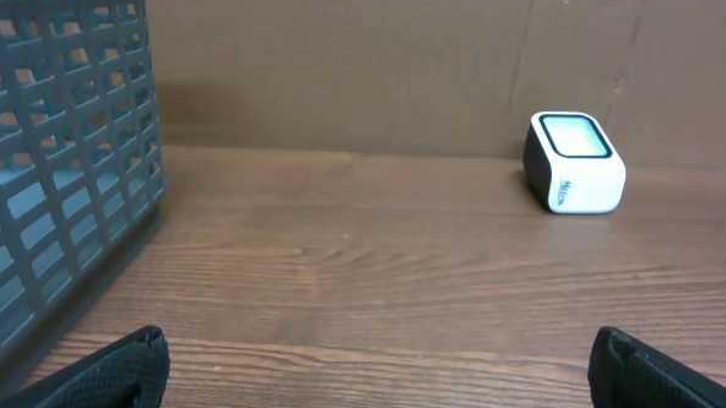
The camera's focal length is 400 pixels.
Q1. Say which is nearer to the lens: the point at (x=318, y=300) or the point at (x=397, y=5).
A1. The point at (x=318, y=300)

Q2. Let me know the depth of the point at (x=185, y=27).
A2. 58.2 cm

Q3. Please give distance of the point at (x=453, y=5) from the point at (x=318, y=300).
A3. 42.4 cm

Q4. dist the point at (x=547, y=299) to the point at (x=227, y=166)?
A4. 44.7 cm

Q5. How far is it from the point at (x=185, y=27) over to the point at (x=397, y=5)?
A5. 30.7 cm

Q6. Which is farther out, the point at (x=288, y=349) or the point at (x=227, y=166)?
A6. The point at (x=227, y=166)

Q7. Estimate the distance between the camera and the point at (x=547, y=299).
A7. 34.5 cm

Q8. Is the point at (x=453, y=5) less than 80 cm away from where the picture was taken? (Y/N)
A8. Y

